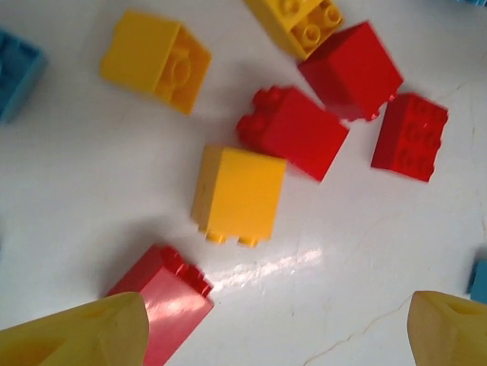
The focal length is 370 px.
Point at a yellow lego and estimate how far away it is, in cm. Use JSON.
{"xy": [239, 194], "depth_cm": 16.6}
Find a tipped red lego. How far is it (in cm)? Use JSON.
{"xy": [161, 302], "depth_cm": 15.7}
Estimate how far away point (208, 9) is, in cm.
18.3
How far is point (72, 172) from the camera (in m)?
0.166
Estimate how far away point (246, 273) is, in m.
0.206
